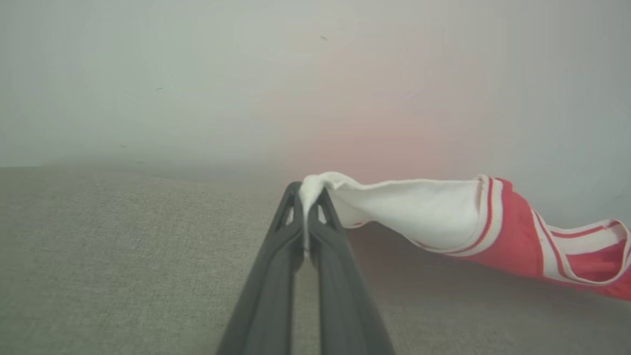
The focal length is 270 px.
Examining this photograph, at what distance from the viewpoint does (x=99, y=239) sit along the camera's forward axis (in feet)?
0.733

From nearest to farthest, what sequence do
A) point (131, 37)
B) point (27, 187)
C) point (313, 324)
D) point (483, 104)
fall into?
point (313, 324) < point (27, 187) < point (131, 37) < point (483, 104)

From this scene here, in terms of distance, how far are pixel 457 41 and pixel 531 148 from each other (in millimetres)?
255

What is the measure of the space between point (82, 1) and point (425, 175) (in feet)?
1.842

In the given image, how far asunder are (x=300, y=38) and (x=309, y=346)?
342mm

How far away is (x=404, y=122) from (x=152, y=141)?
0.409m

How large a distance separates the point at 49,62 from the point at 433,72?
0.546 m

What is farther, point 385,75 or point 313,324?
point 385,75

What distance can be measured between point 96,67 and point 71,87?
5.9 centimetres

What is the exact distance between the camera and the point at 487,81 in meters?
0.384

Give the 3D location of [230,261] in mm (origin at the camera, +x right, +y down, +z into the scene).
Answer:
(-75, 74, 235)

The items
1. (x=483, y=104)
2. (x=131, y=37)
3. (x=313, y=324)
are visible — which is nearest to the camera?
(x=313, y=324)

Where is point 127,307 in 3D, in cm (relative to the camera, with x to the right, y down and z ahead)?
(-13.2, 9.1, 18.4)

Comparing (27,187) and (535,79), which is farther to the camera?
(535,79)

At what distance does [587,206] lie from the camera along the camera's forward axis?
1.791 ft

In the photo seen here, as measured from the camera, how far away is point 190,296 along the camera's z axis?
7.93 inches

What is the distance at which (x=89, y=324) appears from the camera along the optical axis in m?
0.169

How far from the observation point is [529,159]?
0.467 metres

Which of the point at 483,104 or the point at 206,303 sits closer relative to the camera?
the point at 206,303

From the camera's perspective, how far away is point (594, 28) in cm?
34.2

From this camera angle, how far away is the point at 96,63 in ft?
1.168

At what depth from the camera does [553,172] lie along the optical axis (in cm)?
48.7

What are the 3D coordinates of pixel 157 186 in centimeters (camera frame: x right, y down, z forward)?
(-17.9, 1.1, 29.9)
